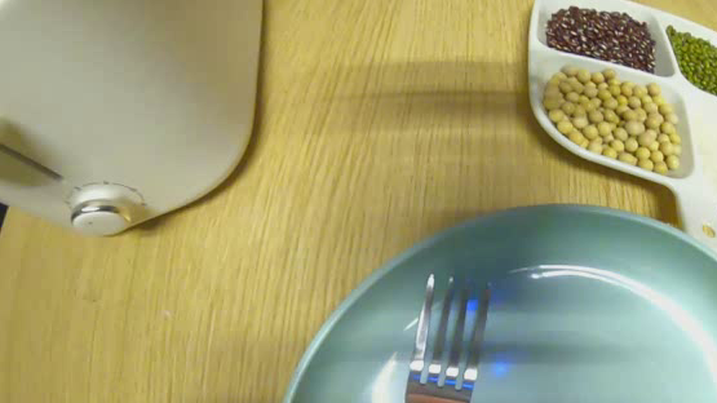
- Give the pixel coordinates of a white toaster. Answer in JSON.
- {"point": [109, 80]}
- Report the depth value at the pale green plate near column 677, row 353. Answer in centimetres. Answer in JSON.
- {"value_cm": 12.1}
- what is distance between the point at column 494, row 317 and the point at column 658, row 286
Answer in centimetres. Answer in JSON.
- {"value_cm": 6.9}
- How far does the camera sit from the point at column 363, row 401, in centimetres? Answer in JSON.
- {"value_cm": 14.2}
